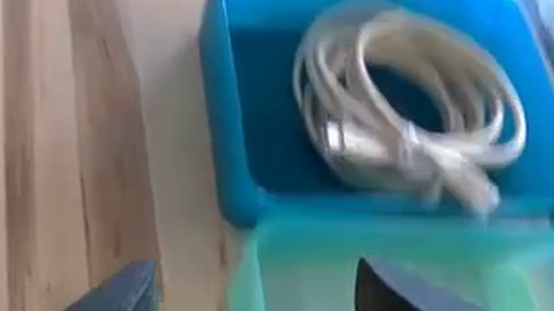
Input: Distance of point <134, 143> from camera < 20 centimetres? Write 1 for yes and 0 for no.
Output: 0
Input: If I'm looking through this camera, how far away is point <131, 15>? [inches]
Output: 16.5 inches, roughly.
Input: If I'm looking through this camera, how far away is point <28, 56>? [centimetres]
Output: Around 37.2 centimetres.
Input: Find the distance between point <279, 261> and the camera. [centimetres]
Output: Somewhere near 37.2 centimetres.
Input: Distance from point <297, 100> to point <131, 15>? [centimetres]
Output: The distance is about 13.5 centimetres.
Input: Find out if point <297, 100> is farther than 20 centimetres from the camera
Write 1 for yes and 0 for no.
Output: 1
